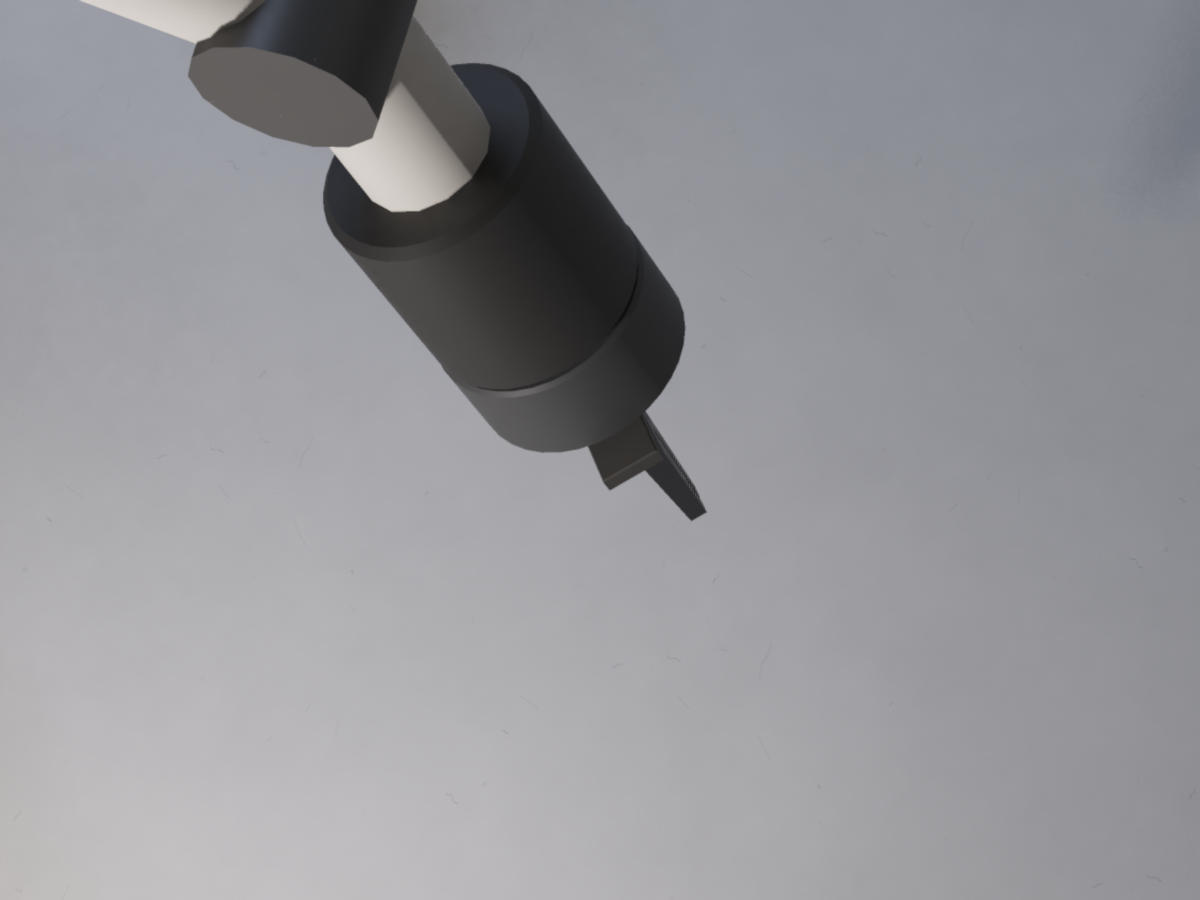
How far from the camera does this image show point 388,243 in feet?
2.883

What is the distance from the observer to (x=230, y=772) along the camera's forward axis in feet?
3.906

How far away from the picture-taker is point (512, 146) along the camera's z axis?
879 mm

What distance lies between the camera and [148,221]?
1275 mm

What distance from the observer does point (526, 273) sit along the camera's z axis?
889 millimetres

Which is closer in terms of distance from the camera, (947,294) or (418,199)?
(418,199)

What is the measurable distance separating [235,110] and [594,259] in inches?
4.95

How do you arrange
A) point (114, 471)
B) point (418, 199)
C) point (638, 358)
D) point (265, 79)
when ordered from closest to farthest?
point (265, 79) < point (418, 199) < point (638, 358) < point (114, 471)

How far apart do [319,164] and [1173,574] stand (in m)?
0.404

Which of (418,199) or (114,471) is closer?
(418,199)

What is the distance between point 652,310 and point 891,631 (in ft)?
1.033

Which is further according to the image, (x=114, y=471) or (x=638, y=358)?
(x=114, y=471)

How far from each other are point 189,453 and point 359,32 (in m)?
0.450

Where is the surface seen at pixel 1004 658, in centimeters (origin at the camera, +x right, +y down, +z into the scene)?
(16.5, 8.5, 120.8)

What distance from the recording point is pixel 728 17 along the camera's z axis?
1.310 meters

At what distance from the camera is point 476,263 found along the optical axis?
2.882 feet

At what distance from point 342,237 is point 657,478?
0.569ft

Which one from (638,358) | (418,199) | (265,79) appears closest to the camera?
(265,79)

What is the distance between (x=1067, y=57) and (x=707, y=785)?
366mm

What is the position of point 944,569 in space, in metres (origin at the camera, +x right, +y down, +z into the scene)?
(0.142, 0.049, 1.221)

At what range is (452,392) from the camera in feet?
4.094

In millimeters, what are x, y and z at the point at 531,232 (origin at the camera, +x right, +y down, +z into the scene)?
(-20, -65, 882)

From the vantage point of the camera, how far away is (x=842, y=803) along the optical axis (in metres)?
1.187
